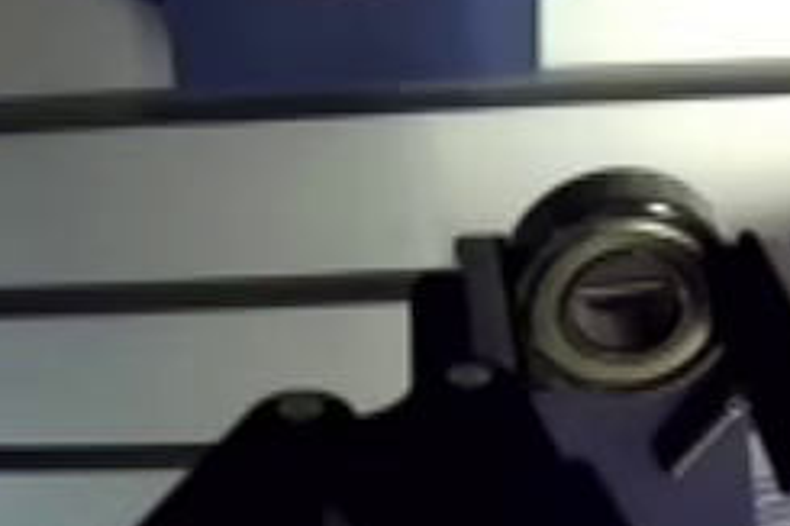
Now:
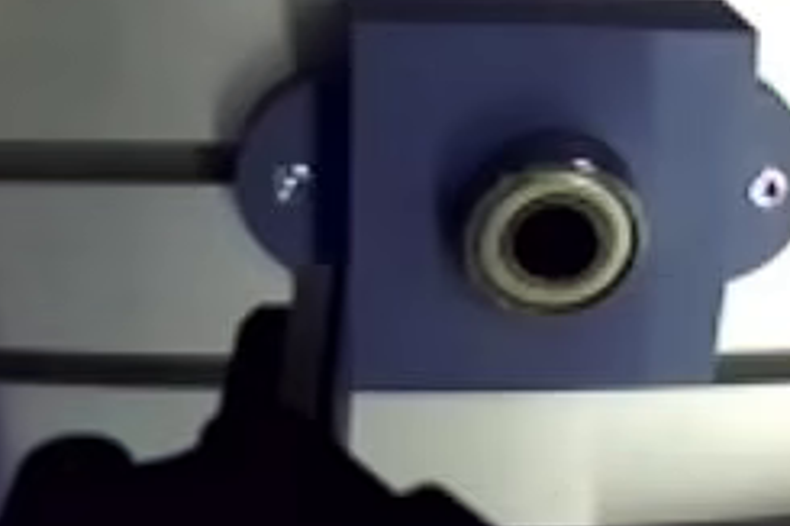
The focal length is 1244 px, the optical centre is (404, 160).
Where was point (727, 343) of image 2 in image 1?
[554, 53]
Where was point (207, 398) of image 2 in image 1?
[52, 141]
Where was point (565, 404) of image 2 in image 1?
[410, 126]
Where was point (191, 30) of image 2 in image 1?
out of view
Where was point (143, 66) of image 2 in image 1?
out of view
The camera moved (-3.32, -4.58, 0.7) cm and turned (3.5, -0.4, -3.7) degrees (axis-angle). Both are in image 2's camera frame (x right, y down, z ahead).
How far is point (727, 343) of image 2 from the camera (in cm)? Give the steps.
In image 1: (554, 53)
Lens distortion: too large to triangulate
Depth ≈ 27.2 cm
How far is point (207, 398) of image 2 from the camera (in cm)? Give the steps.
In image 1: (52, 141)
Lens distortion: too large to triangulate
Depth ≈ 27.3 cm
